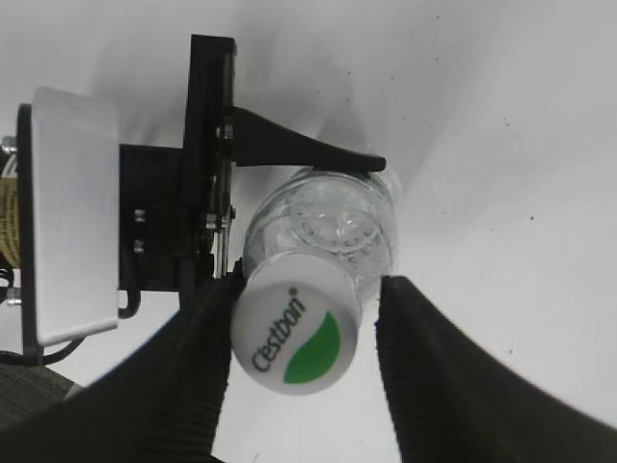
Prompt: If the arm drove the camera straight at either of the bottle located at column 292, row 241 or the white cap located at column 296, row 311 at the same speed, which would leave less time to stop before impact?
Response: The white cap.

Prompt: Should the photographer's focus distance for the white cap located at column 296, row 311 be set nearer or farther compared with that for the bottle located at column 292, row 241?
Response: Nearer.

